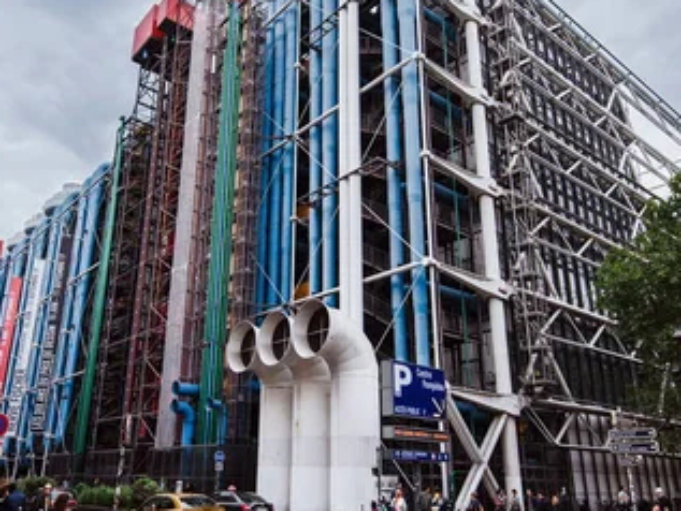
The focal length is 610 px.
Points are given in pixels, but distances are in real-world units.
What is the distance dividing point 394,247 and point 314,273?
530cm

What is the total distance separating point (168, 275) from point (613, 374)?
106 ft

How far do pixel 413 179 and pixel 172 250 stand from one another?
20.3m

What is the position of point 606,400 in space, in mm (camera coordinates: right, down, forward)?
(17565, 9662, 41788)

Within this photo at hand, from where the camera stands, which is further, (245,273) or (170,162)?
(170,162)

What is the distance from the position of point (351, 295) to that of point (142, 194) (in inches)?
1114

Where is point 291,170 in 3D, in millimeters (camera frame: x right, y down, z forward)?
(-3332, -5555, 39947)

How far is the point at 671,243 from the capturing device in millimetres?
29362

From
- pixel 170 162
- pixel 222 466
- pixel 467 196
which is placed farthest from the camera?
pixel 170 162

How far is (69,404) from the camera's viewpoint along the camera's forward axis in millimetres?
53166

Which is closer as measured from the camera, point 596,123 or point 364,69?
point 364,69

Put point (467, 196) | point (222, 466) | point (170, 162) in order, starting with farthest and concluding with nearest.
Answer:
point (170, 162), point (467, 196), point (222, 466)

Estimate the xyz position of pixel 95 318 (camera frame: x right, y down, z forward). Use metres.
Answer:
(-20.77, 5.37, 50.05)

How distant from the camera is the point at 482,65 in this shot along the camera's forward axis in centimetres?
4031

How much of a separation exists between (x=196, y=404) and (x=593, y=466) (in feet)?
83.1

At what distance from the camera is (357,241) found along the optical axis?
34018 millimetres

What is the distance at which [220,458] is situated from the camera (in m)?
27.5

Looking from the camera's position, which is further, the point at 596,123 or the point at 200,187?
the point at 596,123

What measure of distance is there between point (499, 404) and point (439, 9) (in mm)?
25770

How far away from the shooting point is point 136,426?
3941cm

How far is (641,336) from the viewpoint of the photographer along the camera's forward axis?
104 ft

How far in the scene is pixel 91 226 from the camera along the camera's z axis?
59898 millimetres

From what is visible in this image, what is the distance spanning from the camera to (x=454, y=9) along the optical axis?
39.6 m
